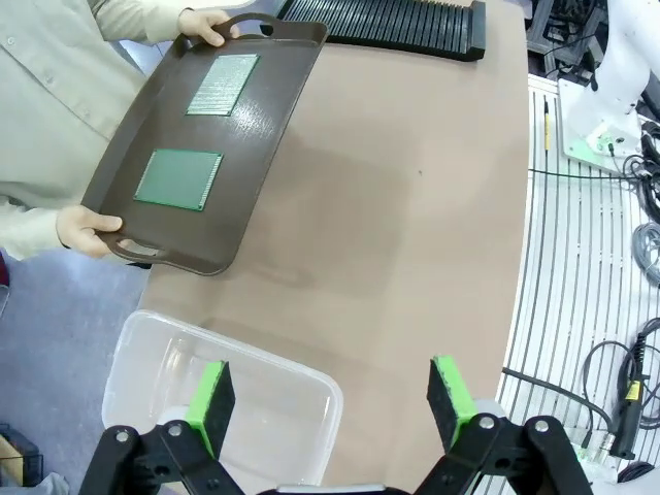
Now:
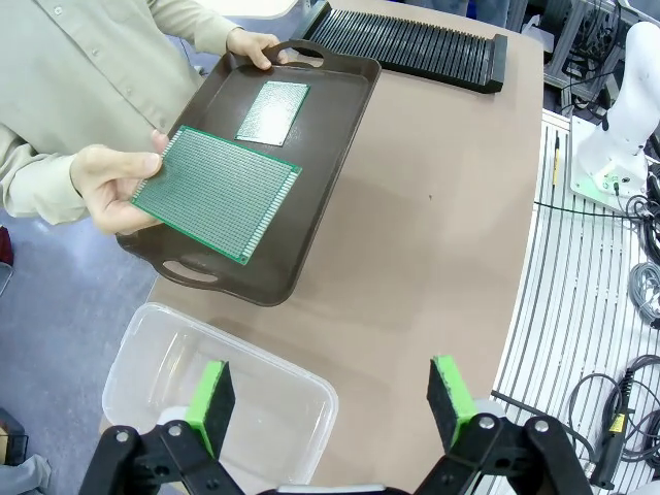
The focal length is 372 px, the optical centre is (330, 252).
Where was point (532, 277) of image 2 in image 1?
[533, 248]
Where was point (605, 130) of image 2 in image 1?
[595, 90]
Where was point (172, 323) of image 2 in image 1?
[165, 329]
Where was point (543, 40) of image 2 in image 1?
[523, 6]
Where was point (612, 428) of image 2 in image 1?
[628, 396]
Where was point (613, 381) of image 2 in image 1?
[625, 347]
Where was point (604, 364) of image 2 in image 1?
[615, 331]
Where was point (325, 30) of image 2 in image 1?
[296, 12]
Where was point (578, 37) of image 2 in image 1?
[556, 2]
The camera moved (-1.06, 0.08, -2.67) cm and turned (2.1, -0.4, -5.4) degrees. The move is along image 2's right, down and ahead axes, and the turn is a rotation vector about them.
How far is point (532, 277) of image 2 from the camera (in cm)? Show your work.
Match in image 1: (533, 248)
Lens distortion: too large to triangulate
Depth by eye ~ 68.6 cm
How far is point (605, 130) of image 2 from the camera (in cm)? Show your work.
Match in image 1: (595, 90)
Lens distortion: too large to triangulate
Depth by eye ~ 63.2 cm
